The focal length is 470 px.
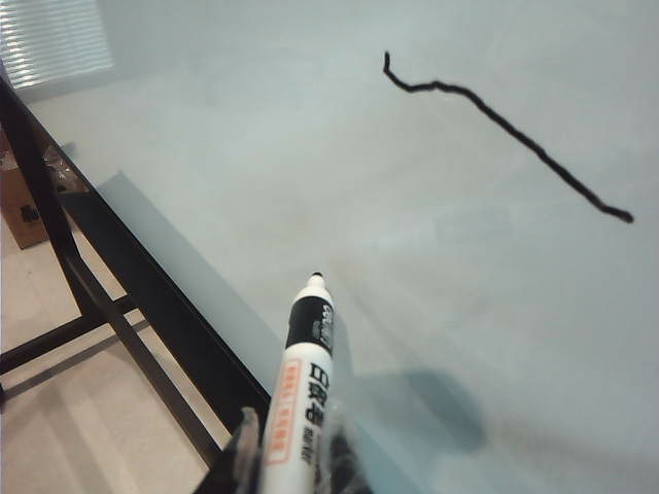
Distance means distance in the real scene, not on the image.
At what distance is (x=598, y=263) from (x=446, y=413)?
0.095 meters

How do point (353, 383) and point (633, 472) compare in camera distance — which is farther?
point (353, 383)

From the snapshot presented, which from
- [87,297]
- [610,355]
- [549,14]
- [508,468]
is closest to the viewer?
[549,14]

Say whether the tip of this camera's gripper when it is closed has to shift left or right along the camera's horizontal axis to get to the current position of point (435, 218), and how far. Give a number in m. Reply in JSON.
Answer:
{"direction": "right", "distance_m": 0.039}

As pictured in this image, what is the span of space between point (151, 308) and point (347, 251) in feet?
0.928

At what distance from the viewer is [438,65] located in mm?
121

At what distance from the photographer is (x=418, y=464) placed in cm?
21.2

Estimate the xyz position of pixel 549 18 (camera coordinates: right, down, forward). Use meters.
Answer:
(0.044, -0.047, 0.097)

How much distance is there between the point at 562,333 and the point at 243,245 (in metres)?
0.183

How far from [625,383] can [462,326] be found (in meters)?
0.048

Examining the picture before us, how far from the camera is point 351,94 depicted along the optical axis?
149 mm

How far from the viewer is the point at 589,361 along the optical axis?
0.400 feet

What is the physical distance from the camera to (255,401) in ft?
1.160

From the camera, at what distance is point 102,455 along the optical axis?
951 millimetres

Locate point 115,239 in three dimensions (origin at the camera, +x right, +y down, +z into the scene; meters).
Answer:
(-0.221, -0.006, 0.473)

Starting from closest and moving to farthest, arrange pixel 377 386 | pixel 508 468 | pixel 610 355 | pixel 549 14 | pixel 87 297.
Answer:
pixel 549 14, pixel 610 355, pixel 508 468, pixel 377 386, pixel 87 297

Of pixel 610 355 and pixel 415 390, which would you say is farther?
pixel 415 390

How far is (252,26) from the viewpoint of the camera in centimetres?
17.5

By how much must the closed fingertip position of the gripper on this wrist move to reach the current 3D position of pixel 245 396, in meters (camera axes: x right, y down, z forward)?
(-0.059, 0.077, 0.260)

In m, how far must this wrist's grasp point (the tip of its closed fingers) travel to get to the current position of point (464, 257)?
0.073

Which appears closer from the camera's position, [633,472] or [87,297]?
[633,472]

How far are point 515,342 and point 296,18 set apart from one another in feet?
0.406

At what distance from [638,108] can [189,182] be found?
251 millimetres

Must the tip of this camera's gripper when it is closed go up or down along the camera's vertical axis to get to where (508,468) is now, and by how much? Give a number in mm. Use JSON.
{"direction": "down", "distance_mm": 41}

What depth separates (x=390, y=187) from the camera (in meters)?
0.153

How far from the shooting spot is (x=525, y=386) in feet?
0.468

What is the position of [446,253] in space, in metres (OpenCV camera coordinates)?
(0.034, 0.003, 0.145)
